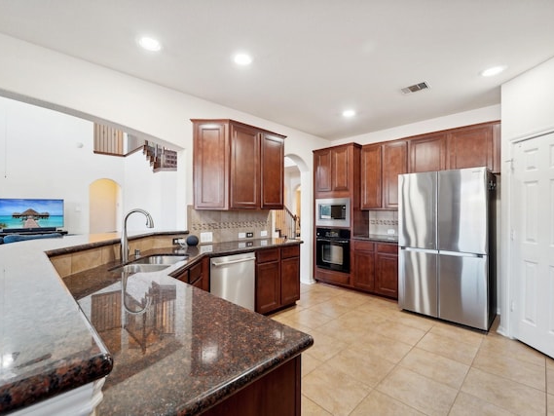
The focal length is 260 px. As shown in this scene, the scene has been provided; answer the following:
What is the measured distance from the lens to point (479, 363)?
7.85ft

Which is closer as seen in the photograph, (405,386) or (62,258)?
(62,258)

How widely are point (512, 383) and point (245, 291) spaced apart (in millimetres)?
2411

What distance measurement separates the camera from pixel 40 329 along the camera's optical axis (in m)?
0.49

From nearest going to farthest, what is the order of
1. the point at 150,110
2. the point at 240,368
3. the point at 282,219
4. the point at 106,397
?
1. the point at 106,397
2. the point at 240,368
3. the point at 150,110
4. the point at 282,219

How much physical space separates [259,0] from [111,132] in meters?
8.06

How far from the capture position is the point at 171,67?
260 cm

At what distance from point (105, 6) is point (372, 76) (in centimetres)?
243

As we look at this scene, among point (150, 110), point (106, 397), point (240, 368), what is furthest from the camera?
point (150, 110)

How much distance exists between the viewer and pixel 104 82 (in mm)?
2539

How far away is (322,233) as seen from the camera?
15.6 ft

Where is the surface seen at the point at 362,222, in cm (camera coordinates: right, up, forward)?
(150, -25, 469)

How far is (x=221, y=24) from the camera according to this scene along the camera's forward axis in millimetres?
2022

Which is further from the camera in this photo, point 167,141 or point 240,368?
point 167,141

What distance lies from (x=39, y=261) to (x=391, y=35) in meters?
2.79

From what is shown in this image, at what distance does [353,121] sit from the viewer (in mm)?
4253

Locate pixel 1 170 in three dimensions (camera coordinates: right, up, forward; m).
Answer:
(-6.53, 0.88, 6.05)

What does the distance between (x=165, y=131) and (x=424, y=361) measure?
3501 millimetres

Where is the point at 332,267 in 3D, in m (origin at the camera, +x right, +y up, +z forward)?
(0.95, -1.03, 4.61)

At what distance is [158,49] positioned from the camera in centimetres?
229

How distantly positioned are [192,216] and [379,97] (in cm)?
277

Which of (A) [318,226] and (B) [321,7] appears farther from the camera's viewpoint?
(A) [318,226]

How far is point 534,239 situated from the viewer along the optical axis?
2.66m
